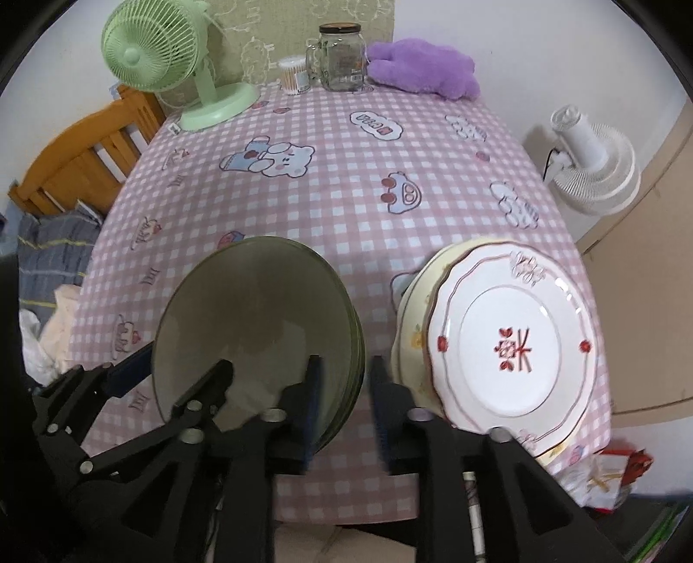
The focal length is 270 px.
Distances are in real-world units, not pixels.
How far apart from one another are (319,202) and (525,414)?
0.292 metres

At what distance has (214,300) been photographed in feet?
0.492

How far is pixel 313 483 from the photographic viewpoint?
0.586 ft

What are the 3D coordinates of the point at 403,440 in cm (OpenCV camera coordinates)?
(1.7, 4.2, 6.9)

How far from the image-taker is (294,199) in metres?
0.285

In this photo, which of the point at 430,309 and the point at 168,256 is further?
the point at 168,256

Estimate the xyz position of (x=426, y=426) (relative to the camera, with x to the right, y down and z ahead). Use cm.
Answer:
(2.5, 3.8, 7.0)

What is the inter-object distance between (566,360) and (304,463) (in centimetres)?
24.2

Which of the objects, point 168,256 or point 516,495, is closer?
point 516,495

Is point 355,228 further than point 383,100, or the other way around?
point 383,100

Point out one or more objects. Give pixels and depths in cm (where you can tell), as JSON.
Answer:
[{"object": "white fan", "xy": [594, 160]}, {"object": "yellowish plate", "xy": [412, 312], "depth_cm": 18.9}]

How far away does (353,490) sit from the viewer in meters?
0.176

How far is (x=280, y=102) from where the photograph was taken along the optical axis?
383 millimetres

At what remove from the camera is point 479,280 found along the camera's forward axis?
0.646ft

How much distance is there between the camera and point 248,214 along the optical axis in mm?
279

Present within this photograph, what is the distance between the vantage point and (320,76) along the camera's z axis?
375 millimetres

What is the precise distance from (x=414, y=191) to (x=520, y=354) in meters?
0.210

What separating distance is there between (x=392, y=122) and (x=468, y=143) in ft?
0.403
